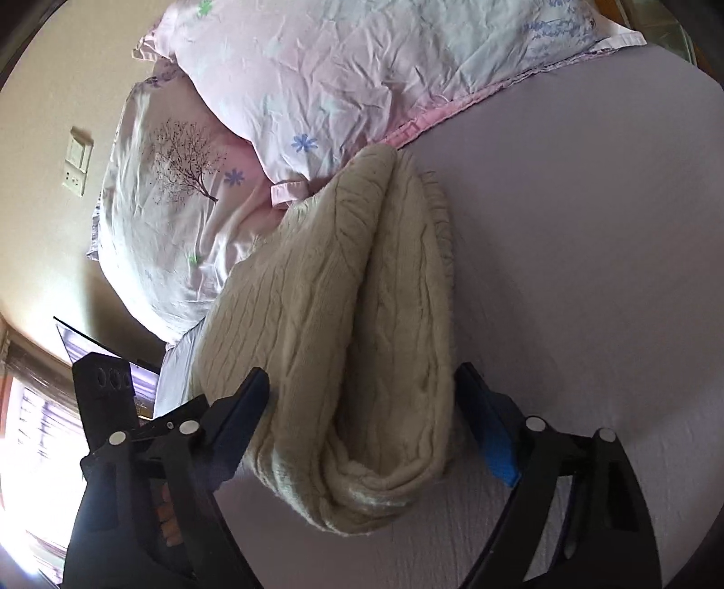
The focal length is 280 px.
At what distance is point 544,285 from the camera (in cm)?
10.9

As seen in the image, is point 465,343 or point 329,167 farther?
point 329,167

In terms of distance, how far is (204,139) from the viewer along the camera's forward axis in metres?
0.271

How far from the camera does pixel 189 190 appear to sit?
0.972 feet

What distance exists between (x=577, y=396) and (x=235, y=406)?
128 mm

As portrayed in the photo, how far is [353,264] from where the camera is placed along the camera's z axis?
0.126m

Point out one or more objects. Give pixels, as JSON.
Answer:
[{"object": "bright window", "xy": [27, 408]}, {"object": "sweater", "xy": [353, 345]}, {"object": "wall switch", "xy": [79, 156]}]

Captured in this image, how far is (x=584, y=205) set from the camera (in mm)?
105

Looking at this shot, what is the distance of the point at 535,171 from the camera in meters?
0.134

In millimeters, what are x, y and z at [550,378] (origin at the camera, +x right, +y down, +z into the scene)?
(76, 33, 90)

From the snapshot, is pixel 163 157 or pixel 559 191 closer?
pixel 559 191

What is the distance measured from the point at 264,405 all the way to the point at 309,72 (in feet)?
0.800

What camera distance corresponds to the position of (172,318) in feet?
1.445

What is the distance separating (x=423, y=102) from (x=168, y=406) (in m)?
0.657

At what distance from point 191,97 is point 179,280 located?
0.275m

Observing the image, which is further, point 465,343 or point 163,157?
point 163,157

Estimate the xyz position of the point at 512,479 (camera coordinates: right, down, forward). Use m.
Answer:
(0.045, 0.055, 0.061)

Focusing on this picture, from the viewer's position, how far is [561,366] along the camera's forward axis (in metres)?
0.089
